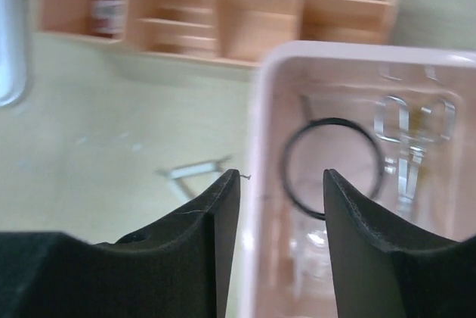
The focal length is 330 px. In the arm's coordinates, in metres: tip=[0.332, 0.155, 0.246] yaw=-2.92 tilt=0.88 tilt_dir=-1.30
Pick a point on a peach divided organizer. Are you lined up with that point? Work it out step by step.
Peach divided organizer: pixel (155, 4)
Going straight down, the gripper lands at: (291, 158)
Gap right in the picture ≈ -0.149 m
Gap up in the picture ≈ 0.158 m
Picture right, in the arm's axes = (cos(yaw), sin(yaw)) = (cos(-2.92), sin(-2.92)) = (-0.976, -0.220)
Picture up, in the arm's axes = (-sin(yaw), cos(yaw)) = (0.220, -0.976)
Move = gap right × picture right + gap up × picture up = -0.149 × (-0.976, -0.220) + 0.158 × (0.220, -0.976) = (0.180, -0.121) m
Goal = tip + move = (0.332, 0.155) + (0.180, -0.121) = (0.512, 0.034) m
Distance to move = √(0.180² + (-0.121)²) = 0.217 m
Lined up (within 0.02 m)? 0.217 ≥ 0.02, so no
